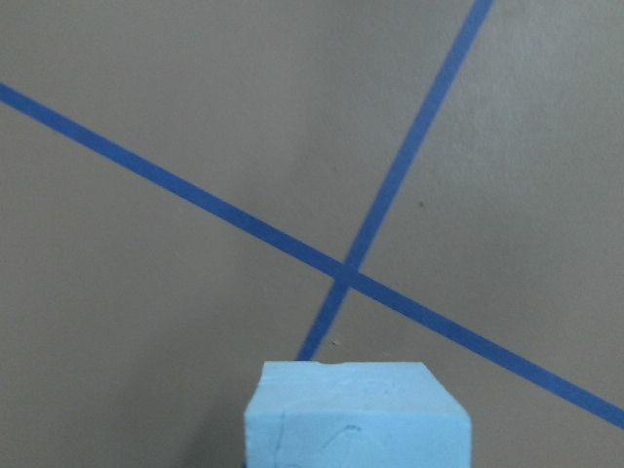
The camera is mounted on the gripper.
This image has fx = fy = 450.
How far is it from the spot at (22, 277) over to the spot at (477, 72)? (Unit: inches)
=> Roughly 11.7 in in a straight line.
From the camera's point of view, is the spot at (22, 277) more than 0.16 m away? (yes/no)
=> yes
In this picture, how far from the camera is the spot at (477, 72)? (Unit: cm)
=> That's 26.7 cm.
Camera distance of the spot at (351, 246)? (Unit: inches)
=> Roughly 10.4 in.
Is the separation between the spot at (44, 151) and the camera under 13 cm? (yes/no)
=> no
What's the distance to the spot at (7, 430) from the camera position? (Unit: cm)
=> Approximately 26.5 cm.
